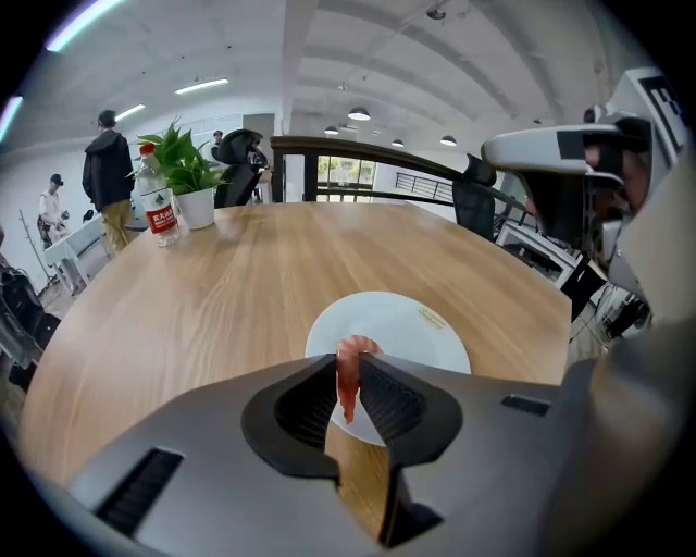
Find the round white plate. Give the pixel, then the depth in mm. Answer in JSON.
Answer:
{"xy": [419, 327], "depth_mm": 170}

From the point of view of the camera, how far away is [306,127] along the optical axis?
198.81 inches

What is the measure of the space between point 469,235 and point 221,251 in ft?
2.475

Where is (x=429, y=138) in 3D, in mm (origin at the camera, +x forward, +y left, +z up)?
(4807, -3116, 5261)

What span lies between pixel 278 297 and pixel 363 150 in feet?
2.598

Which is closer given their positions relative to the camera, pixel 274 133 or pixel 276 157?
pixel 276 157

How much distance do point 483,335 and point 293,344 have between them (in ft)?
0.762

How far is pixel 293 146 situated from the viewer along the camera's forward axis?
56.0cm

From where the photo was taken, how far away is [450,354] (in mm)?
142

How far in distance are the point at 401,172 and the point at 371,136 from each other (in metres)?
2.204

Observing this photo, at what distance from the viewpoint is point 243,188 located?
0.703 metres

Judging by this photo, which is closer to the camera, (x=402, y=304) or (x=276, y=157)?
(x=402, y=304)

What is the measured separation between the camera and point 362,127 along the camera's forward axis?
16.825ft

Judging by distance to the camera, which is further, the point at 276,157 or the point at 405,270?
the point at 276,157

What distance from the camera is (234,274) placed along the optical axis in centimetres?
22.1

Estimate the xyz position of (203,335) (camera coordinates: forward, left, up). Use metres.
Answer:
(0.137, 0.153, -0.064)

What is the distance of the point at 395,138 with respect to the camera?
558.4 cm

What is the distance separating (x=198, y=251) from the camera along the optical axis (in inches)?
10.25

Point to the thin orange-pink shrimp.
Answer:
[346,375]
